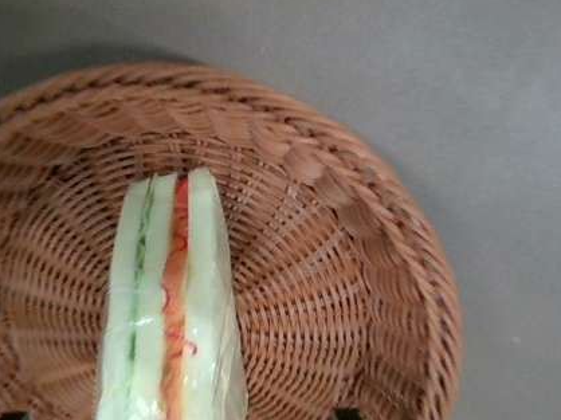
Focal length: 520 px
The extra depth of the point at [121, 3] over the point at [297, 126] is 3.6 centimeters.
